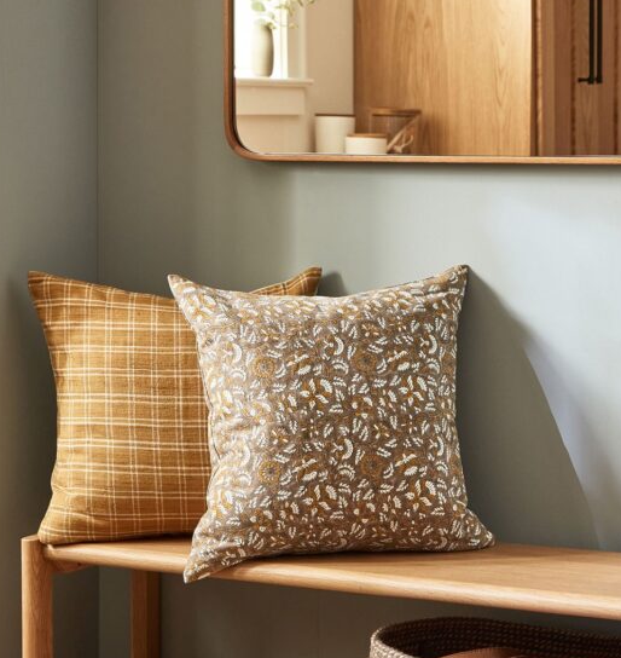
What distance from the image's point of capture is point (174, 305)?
3463mm

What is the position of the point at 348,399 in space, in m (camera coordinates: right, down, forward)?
(0.07, 0.13, 3.17)

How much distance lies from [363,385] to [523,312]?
41 cm

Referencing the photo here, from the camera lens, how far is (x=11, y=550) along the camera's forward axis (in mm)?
3536

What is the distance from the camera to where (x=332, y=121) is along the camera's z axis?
3.50 meters

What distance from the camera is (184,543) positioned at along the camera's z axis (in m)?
3.35

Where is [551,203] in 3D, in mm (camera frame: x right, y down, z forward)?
(463, -240, 3357)

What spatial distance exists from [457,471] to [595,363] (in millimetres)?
343

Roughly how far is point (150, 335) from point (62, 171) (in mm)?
469

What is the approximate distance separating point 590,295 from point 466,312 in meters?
0.25

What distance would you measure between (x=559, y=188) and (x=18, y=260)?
109 centimetres

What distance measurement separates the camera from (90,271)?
3.78 m

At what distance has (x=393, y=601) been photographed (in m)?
3.58

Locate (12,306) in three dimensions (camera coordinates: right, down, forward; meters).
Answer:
(-0.59, -0.04, 3.52)

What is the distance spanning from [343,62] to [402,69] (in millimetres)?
125

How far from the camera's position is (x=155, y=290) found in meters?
3.75

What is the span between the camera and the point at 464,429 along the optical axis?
11.4 feet

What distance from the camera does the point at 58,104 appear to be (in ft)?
12.0
